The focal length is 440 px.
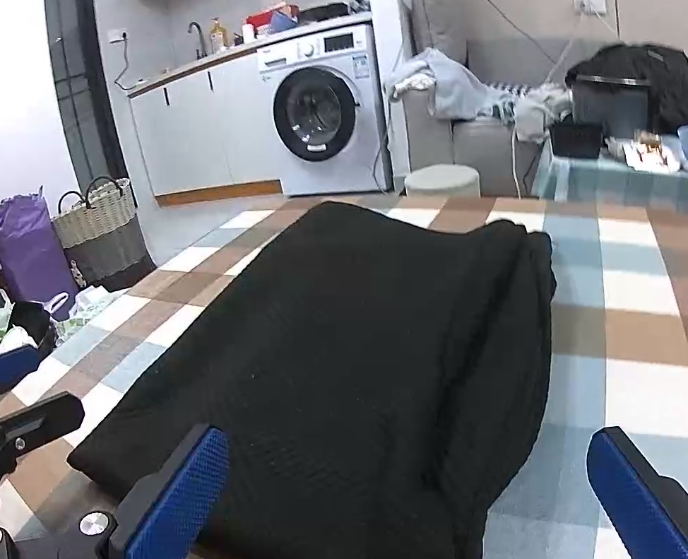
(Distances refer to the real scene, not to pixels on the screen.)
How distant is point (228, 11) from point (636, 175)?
374.1 cm

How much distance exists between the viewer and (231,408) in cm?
25.8

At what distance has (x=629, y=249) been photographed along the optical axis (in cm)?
40.0

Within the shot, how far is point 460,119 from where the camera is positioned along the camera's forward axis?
2.195 metres

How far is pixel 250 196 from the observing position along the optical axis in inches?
135.50

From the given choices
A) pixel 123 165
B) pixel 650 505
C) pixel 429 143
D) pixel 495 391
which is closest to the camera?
pixel 650 505

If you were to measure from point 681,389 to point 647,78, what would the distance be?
8.324 feet

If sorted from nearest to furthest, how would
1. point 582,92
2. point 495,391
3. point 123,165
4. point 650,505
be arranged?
point 650,505 → point 495,391 → point 582,92 → point 123,165

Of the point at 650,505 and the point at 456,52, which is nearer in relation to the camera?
the point at 650,505

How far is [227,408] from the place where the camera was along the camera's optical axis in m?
0.259

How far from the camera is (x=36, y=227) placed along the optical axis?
5.071 ft

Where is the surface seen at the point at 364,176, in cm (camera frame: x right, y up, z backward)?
(12.8, 71.0, -292.9)

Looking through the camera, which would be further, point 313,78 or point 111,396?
point 313,78

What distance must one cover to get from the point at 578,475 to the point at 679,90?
250.5 cm

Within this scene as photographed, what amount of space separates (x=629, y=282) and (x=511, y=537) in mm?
284

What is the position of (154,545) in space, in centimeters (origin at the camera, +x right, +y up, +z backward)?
(-4.0, -5.1, -6.8)

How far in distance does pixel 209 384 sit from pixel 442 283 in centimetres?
19.2

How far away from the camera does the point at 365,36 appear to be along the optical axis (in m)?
2.468

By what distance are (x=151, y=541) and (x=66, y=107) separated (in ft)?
13.540

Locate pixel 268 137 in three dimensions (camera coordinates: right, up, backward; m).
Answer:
(-0.589, 1.067, -3.119)

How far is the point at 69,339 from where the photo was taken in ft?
1.486

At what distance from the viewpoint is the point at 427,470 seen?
7.36 inches

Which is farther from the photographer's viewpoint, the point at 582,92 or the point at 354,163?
the point at 354,163
